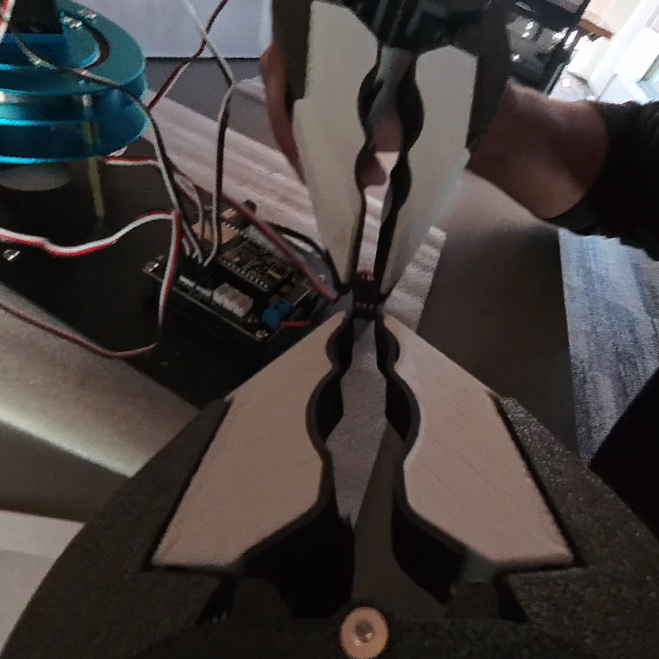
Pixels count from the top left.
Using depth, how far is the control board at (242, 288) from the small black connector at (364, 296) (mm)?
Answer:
roughly 86 millimetres
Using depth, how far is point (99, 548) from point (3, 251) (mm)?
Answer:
roughly 202 millimetres
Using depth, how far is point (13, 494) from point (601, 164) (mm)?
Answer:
roughly 410 millimetres
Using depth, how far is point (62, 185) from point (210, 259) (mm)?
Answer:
roughly 126 millimetres
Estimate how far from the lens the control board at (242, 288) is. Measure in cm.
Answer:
It's 21.3 centimetres away.
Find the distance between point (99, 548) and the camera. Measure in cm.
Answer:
The camera is 6.7 centimetres from point (99, 548).
